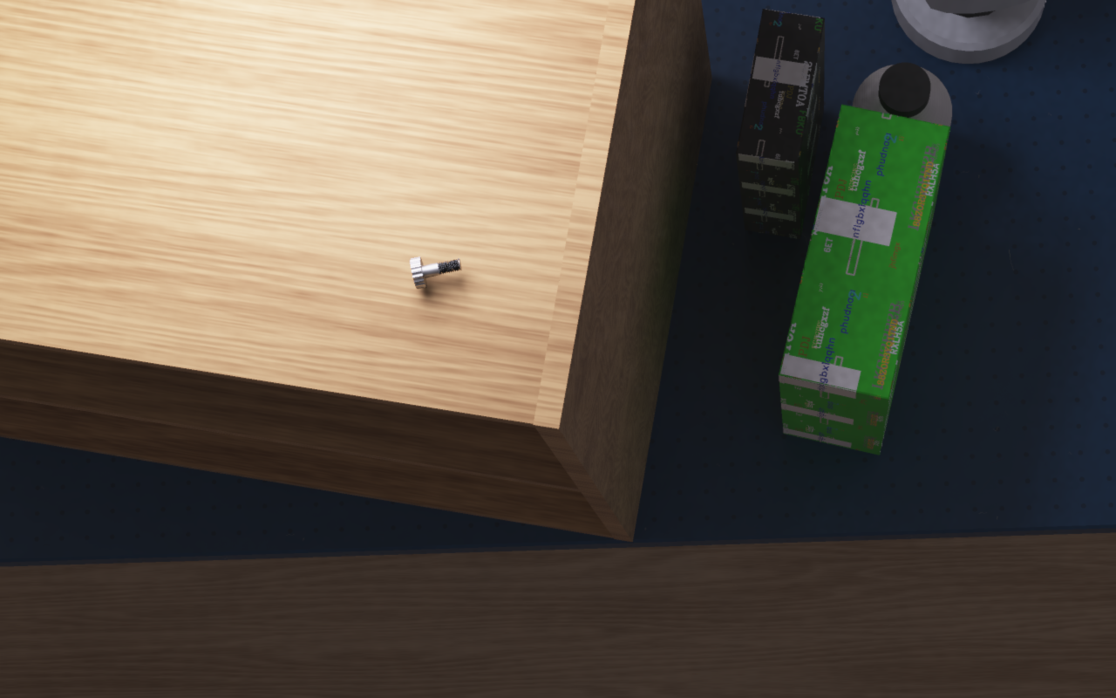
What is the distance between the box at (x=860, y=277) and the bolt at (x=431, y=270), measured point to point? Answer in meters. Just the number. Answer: 0.33
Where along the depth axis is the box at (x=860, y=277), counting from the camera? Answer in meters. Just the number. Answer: 1.37
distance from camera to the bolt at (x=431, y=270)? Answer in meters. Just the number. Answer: 1.13
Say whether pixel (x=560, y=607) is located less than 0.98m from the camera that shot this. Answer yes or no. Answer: no
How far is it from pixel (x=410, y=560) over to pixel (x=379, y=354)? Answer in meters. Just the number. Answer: 1.18
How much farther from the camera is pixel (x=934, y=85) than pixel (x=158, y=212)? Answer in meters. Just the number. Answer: 0.31
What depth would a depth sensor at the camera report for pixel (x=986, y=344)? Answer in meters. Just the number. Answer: 1.57
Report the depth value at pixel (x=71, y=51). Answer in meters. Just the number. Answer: 1.17
